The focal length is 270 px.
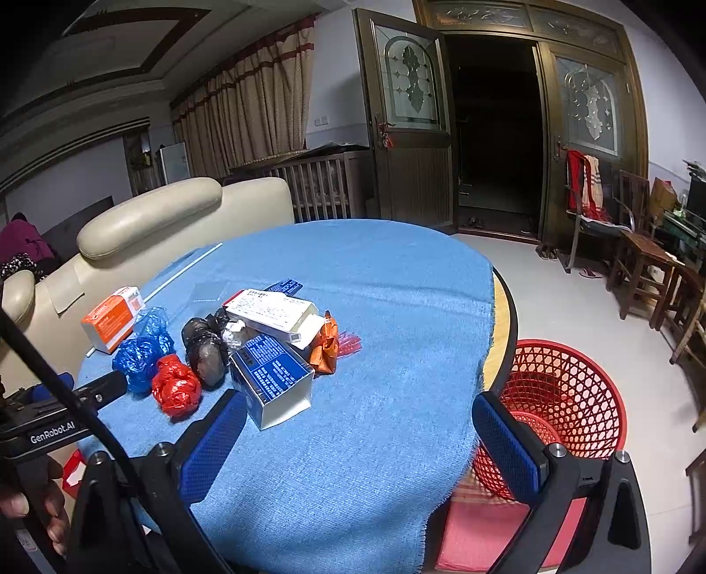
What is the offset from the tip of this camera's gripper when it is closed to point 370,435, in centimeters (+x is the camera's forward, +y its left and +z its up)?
(5.5, -0.9, -5.5)

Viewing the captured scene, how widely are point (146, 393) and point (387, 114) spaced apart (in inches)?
83.23

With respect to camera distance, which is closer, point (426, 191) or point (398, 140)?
point (398, 140)

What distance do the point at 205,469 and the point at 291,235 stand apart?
66.0cm

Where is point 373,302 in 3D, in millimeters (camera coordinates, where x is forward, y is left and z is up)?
(341, -21, 10)

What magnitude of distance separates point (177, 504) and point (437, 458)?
0.166 meters

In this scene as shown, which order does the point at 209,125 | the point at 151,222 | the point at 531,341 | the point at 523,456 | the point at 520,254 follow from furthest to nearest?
the point at 209,125
the point at 520,254
the point at 151,222
the point at 531,341
the point at 523,456

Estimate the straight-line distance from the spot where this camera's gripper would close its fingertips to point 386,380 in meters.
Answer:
0.105

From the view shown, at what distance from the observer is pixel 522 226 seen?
8.482 feet

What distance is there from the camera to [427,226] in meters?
2.295

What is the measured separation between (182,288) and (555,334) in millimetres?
1519

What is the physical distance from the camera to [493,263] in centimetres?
185.5

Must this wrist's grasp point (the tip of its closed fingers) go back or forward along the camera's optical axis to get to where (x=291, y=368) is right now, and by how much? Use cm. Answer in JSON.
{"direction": "forward", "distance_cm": 8.5}

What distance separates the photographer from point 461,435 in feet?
0.571

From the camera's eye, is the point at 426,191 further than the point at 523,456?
Yes

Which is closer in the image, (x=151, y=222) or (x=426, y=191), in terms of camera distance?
(x=151, y=222)

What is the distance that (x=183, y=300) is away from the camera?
1.371ft

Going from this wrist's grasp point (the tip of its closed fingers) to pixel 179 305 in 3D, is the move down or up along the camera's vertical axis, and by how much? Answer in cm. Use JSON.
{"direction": "up", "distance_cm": 4.4}

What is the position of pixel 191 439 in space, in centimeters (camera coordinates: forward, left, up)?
(6.4, 5.0, -3.9)

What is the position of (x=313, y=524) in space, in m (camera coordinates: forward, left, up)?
(0.130, 0.027, -0.134)

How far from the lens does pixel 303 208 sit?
93.27 inches

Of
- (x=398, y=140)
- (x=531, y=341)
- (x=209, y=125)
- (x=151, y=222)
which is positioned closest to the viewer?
(x=531, y=341)

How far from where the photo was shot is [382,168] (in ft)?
5.860

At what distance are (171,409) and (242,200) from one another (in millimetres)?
924

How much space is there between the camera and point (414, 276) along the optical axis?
0.393 m

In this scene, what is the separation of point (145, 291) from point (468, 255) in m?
0.695

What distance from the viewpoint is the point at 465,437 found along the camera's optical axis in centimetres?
17.1
